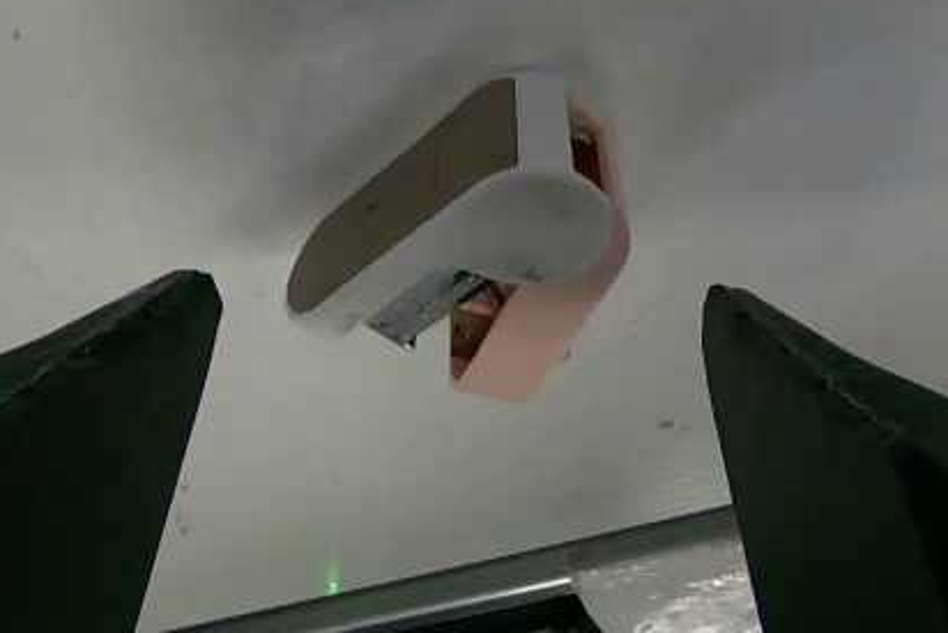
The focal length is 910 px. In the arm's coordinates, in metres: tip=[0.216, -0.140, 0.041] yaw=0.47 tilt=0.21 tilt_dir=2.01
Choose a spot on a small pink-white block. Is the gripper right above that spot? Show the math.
Small pink-white block: pixel (486, 229)
Spot straight below the gripper: (454, 279)
Gap right in the picture ≈ 0.006 m
Gap up in the picture ≈ 0.012 m
Picture right, in the arm's axes = (cos(yaw), sin(yaw)) = (cos(0.47), sin(0.47)) = (0.892, 0.453)
Picture up, in the arm's axes = (-sin(yaw), cos(yaw)) = (-0.453, 0.892)
Move = gap right × picture right + gap up × picture up = 0.006 × (0.892, 0.453) + 0.012 × (-0.453, 0.892) = (0.000, 0.013) m
Target = tip + move = (0.216, -0.140) + (0.000, 0.013) = (0.216, -0.127) m
Length of the move = √(0.000² + 0.013²) = 0.013 m
Lined up (within 0.02 m)? 0.013 < 0.02, so yes
